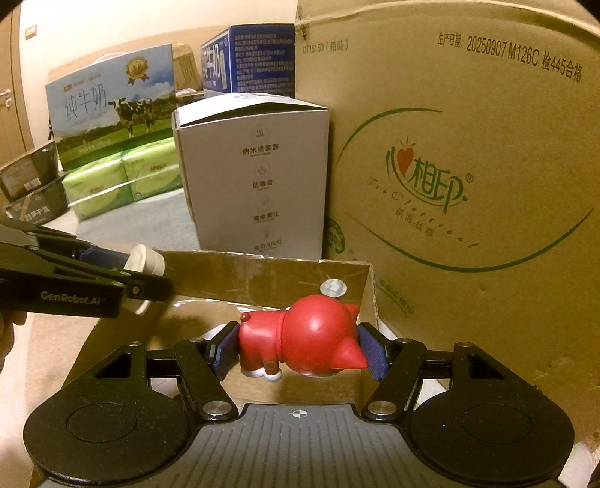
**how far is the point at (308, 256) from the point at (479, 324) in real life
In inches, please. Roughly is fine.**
Approximately 8 in

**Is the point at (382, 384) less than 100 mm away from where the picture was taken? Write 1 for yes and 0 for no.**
1

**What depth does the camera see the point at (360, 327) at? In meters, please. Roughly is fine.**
Approximately 0.12 m

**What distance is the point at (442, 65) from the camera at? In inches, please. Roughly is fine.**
Approximately 5 in

